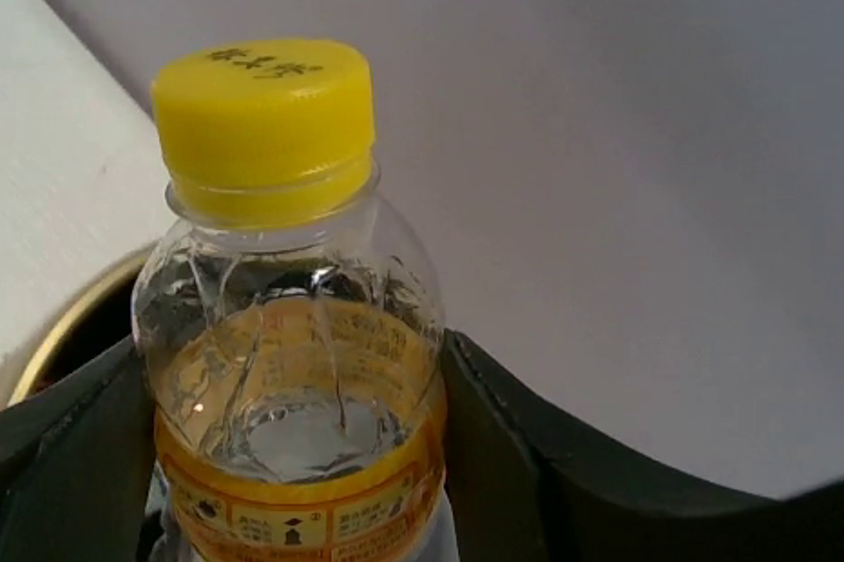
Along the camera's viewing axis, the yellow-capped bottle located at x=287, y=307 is 4.7 inches out.
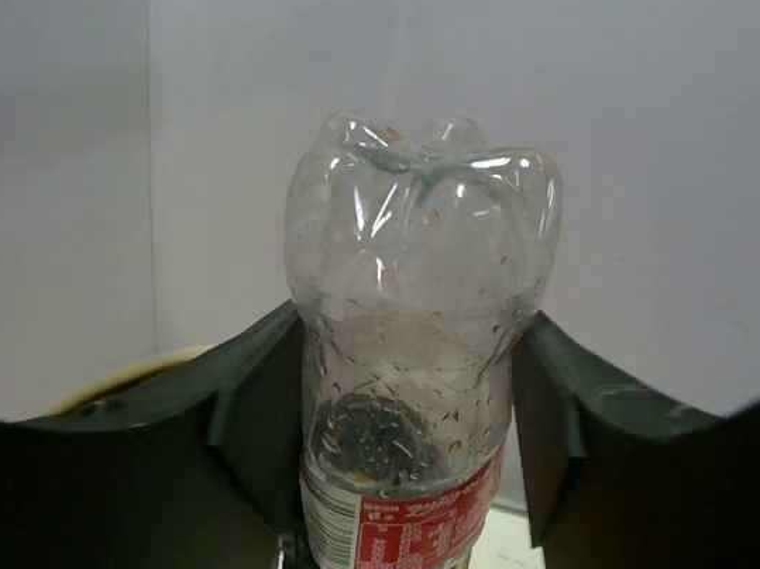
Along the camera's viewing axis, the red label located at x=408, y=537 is 5.0 inches out.
